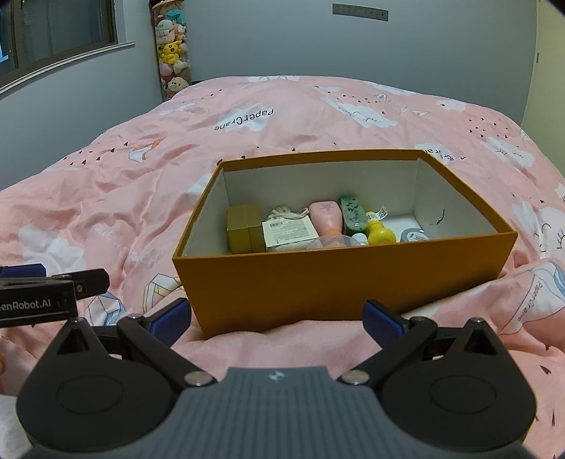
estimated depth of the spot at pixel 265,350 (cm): 18.0
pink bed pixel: 104,197
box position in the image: 339,283
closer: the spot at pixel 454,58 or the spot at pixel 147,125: spot at pixel 147,125
